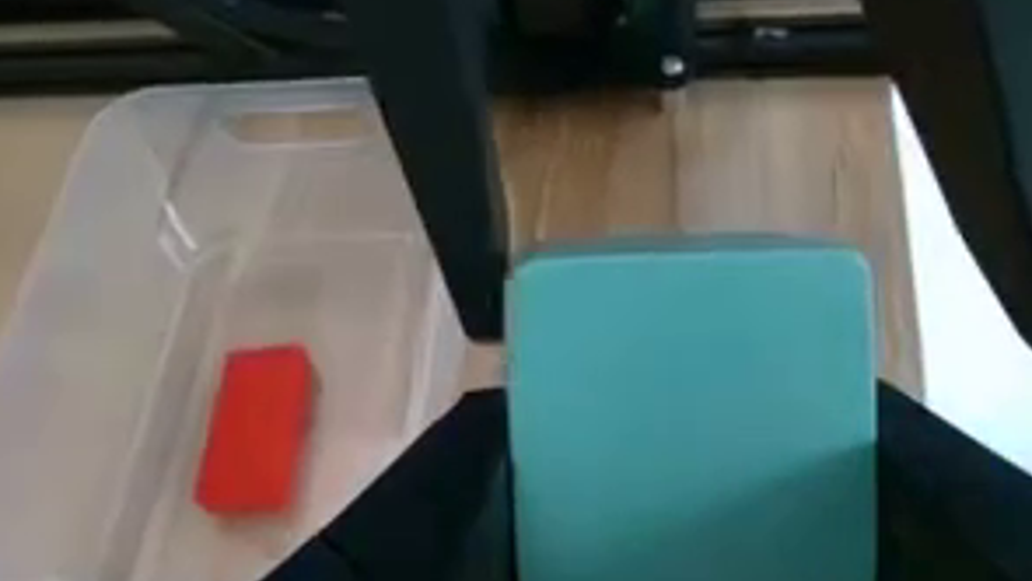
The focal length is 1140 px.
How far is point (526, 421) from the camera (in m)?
0.09
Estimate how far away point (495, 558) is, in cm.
8.7
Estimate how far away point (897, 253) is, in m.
0.45
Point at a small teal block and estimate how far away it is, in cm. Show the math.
Location: (694, 344)
Edge pixels: (513, 434), (873, 423)
Span in pixels = √((873 - 513)² + (434 - 423)²) = 360 px
Physical span ≈ 2.9 cm
Depth = focal length × physical span / span in pixels = 1140 × 2.9 / 360 = 9.2 cm
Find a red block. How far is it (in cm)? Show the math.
Location: (267, 393)
Edge pixels: (241, 511), (275, 347)
Span in pixels = √((275 - 241)² + (511 - 347)²) = 167 px
Physical span ≈ 6.2 cm
Depth = focal length × physical span / span in pixels = 1140 × 6.2 / 167 = 42.3 cm
